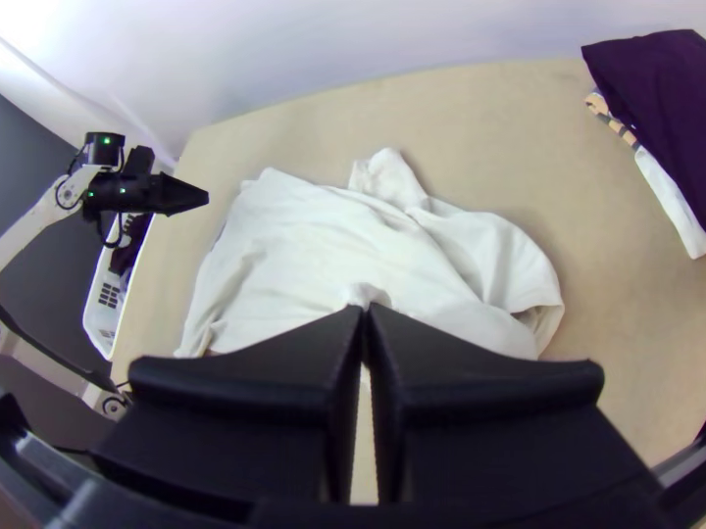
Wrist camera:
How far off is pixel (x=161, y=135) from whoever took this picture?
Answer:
100.2 centimetres
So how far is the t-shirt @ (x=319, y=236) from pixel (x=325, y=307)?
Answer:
9.7 centimetres
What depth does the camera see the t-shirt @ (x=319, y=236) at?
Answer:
44.5 centimetres
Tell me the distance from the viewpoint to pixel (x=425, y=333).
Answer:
7.3 centimetres
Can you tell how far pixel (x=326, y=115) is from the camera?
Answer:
53.2 centimetres
